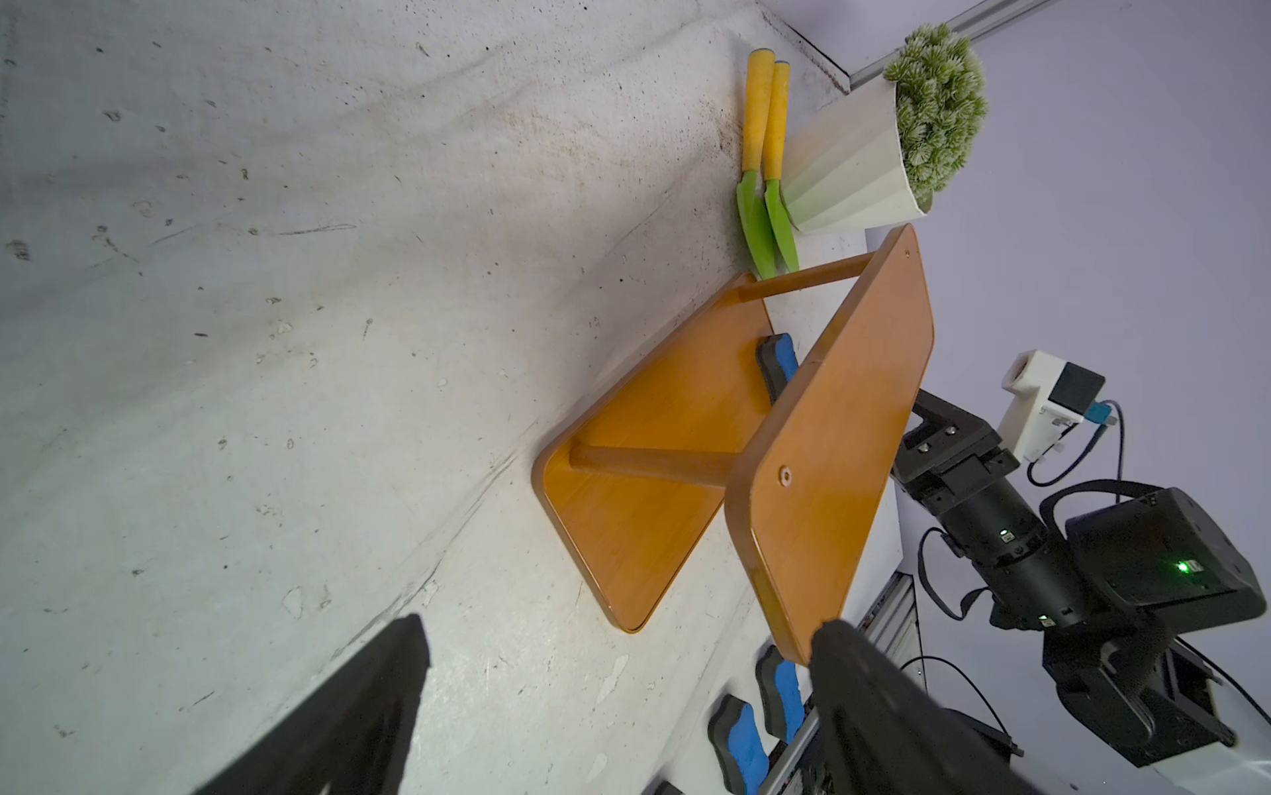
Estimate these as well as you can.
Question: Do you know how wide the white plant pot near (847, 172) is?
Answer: around 11 cm

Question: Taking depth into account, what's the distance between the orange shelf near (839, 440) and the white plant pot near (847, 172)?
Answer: around 34 cm

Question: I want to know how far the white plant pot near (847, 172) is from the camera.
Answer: around 44 cm

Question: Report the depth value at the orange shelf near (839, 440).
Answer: around 22 cm

